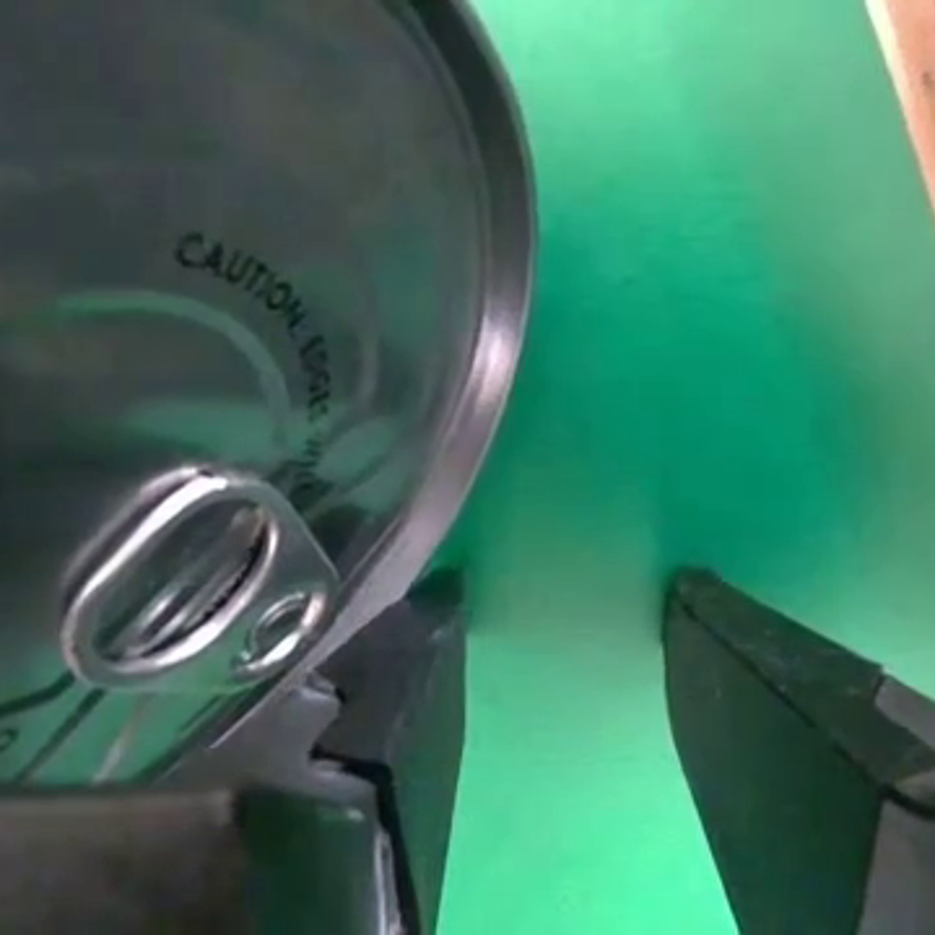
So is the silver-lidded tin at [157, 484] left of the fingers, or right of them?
Left.
